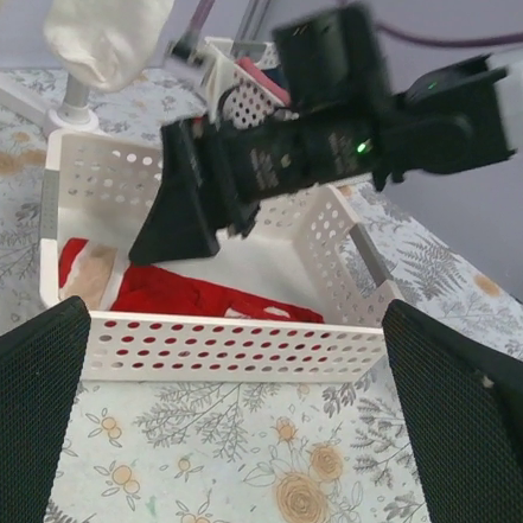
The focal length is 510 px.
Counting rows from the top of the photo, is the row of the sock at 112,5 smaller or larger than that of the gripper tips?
smaller
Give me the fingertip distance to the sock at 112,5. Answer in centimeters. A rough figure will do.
36 centimeters
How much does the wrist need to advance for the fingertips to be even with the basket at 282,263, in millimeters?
262 millimeters
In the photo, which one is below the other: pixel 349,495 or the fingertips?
pixel 349,495
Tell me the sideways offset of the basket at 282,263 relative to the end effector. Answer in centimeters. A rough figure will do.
4 centimeters to the right
